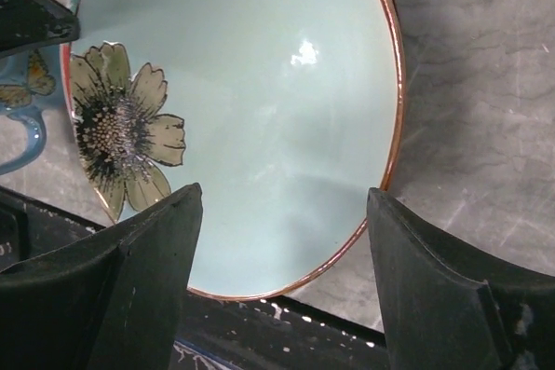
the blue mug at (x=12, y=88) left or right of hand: Left.
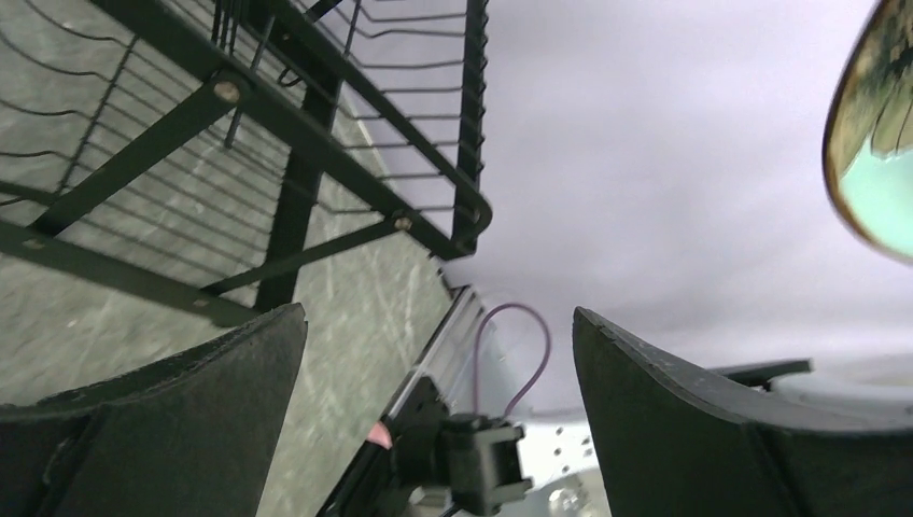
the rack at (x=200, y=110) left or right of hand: Left.
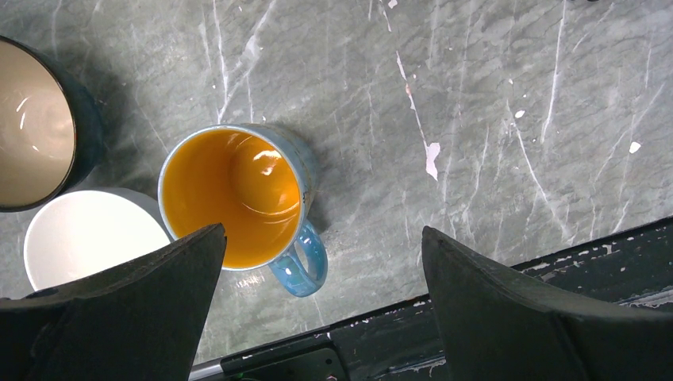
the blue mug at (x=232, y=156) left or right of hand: Left.
